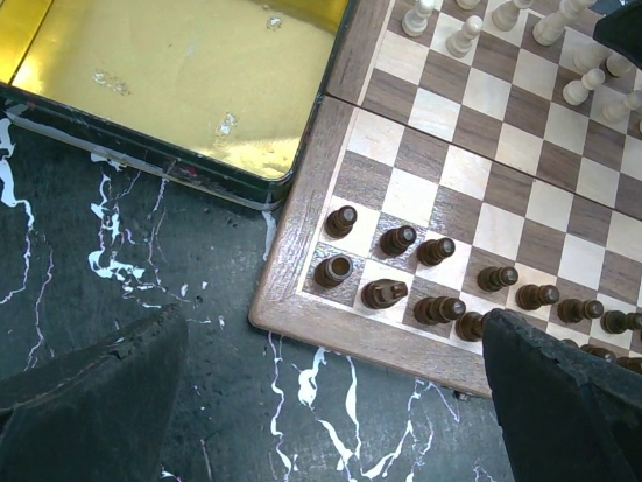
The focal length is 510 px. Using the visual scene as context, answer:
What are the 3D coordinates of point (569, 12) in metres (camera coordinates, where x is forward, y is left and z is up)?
(0.317, -0.159, 0.146)

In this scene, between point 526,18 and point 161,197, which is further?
point 526,18

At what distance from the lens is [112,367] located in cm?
10.1

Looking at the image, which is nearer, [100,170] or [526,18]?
[100,170]

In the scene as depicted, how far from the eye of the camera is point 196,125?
0.313 m

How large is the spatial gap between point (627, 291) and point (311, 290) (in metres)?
0.210

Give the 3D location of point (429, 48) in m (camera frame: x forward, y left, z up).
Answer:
(0.329, -0.071, 0.125)

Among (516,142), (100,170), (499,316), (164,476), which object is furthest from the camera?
(516,142)

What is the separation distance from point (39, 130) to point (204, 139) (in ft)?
0.301

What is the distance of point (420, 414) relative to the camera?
306 mm

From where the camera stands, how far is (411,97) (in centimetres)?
31.9

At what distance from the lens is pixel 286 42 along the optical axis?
0.336 meters

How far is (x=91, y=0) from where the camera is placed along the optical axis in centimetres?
31.7

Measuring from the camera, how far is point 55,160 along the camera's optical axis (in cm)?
29.8

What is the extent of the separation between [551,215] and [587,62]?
118mm

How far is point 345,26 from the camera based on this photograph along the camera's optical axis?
0.322m

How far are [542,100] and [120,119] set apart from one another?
272 millimetres

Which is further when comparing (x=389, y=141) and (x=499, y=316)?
(x=389, y=141)

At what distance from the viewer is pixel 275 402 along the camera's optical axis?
29.3cm

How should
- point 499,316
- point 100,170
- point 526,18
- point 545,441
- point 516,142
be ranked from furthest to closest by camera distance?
point 526,18 > point 516,142 > point 100,170 > point 499,316 > point 545,441

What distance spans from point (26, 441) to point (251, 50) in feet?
0.977

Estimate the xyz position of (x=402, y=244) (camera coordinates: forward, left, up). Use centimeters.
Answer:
(28.4, -4.6, -0.2)

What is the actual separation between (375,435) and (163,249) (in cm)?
16.8
